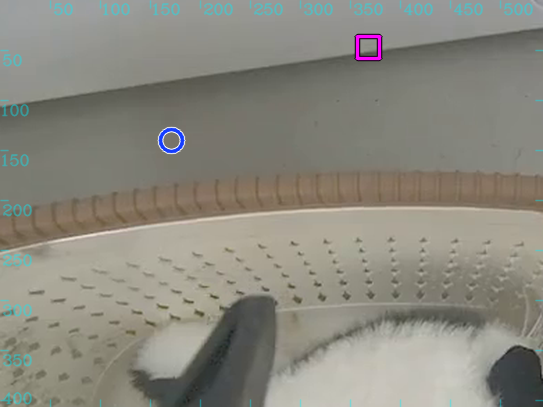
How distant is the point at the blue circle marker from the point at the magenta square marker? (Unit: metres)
0.123
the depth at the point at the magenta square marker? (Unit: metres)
0.367
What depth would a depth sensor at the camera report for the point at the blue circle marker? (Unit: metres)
0.408
